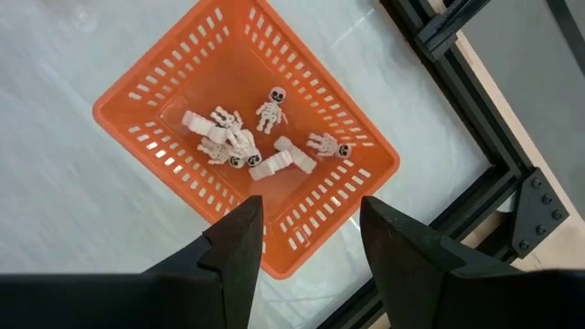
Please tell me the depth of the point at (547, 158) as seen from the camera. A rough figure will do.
0.29 m or so.
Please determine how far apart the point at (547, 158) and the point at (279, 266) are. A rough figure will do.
It's about 0.29 m.
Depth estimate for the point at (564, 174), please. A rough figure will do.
Estimated at 0.32 m.
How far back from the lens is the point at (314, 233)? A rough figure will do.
I'd estimate 0.20 m.
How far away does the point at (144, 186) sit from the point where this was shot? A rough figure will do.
The camera is 0.22 m from the point at (144, 186).
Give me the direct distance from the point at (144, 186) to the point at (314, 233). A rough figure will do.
About 0.13 m, straight-line.
